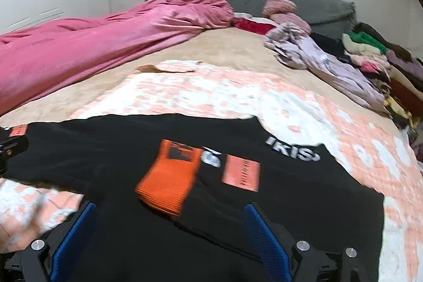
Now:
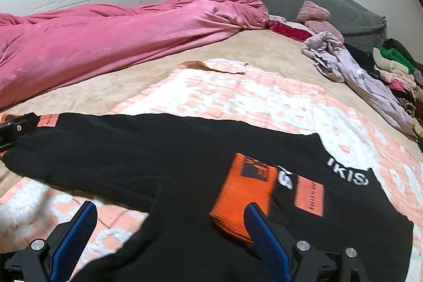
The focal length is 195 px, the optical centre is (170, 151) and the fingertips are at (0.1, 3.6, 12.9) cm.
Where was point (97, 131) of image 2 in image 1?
[56, 135]
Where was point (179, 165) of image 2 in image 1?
[116, 154]
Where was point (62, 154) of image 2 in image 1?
[29, 156]
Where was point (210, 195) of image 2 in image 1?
[138, 176]
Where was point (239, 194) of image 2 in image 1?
[163, 174]
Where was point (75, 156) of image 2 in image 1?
[39, 156]
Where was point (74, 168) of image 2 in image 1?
[37, 166]
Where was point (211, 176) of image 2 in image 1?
[141, 161]
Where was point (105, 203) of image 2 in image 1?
[59, 191]
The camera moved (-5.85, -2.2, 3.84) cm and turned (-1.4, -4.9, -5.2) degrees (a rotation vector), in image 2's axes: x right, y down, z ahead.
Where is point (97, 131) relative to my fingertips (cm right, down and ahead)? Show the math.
In image 1: (56, 135)
Lens distortion: too large to triangulate
Depth ≈ 26.0 cm
Right of the camera ≈ -10.4 cm
Down from the camera ≈ -2.8 cm
From the fingertips = (right, down, depth) − fingertips = (-10.4, -2.8, 26.0) − (0.1, 3.6, 12.9) = (-10.5, -6.4, 13.1) cm
If I closed now, would that point be between the fingertips? no
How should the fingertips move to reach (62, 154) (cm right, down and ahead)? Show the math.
In image 1: (29, 156)
Lens distortion: too large to triangulate
Depth ≈ 23.4 cm
Right of the camera ≈ -14.6 cm
Down from the camera ≈ 0.4 cm
From the fingertips = (right, down, depth) − fingertips = (-14.6, 0.4, 23.4) − (0.1, 3.6, 12.9) = (-14.7, -3.2, 10.5) cm
If I closed now, would that point be between the fingertips? no
